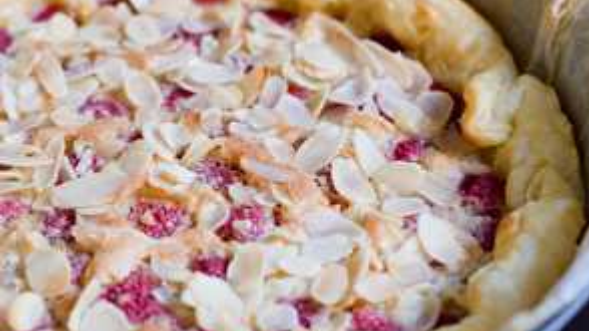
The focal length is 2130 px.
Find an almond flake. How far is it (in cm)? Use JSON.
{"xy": [91, 189], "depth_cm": 58.2}
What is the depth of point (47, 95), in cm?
62.2
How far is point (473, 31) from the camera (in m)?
0.641
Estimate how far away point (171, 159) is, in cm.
59.6
